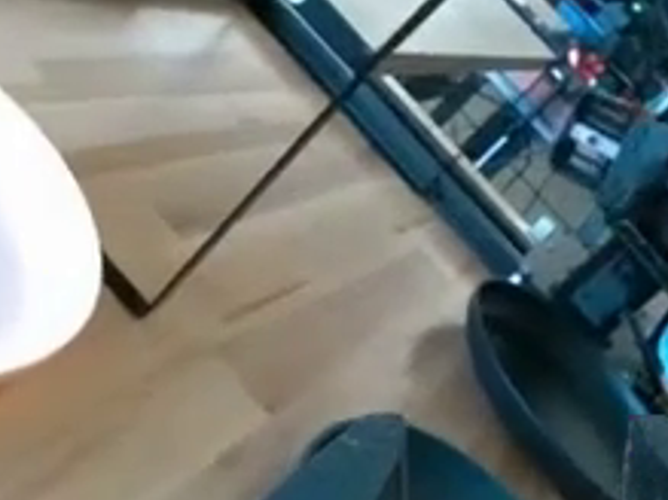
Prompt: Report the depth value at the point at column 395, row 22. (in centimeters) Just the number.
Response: 36.3

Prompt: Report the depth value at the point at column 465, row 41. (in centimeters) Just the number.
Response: 48.0

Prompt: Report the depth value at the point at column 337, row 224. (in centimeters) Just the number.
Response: 62.0

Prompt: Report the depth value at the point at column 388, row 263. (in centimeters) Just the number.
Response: 63.1

